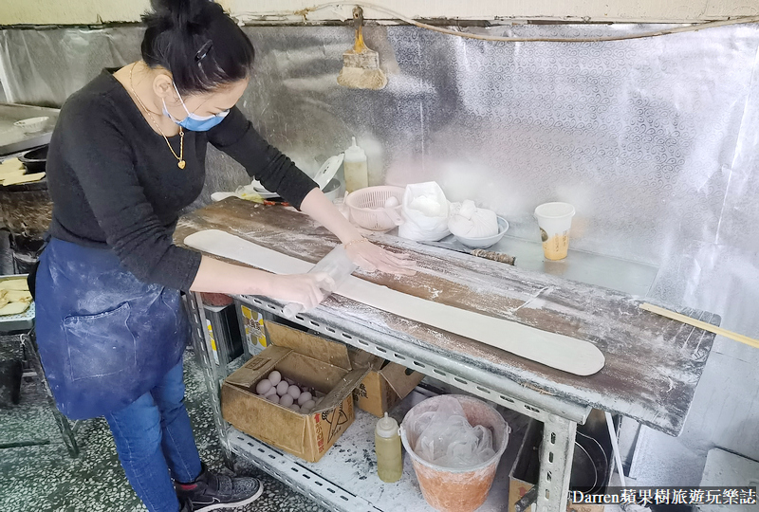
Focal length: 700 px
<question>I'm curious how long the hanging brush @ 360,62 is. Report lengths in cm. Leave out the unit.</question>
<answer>26.2</answer>
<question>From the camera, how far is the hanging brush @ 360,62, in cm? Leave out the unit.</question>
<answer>224.4</answer>
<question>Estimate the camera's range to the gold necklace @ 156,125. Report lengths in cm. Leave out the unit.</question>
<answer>171.6</answer>
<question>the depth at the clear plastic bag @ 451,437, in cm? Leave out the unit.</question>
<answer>199.2</answer>
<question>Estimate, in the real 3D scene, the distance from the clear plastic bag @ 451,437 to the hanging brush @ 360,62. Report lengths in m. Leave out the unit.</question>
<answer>1.189</answer>
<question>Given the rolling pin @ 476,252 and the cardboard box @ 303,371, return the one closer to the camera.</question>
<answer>rolling pin</answer>
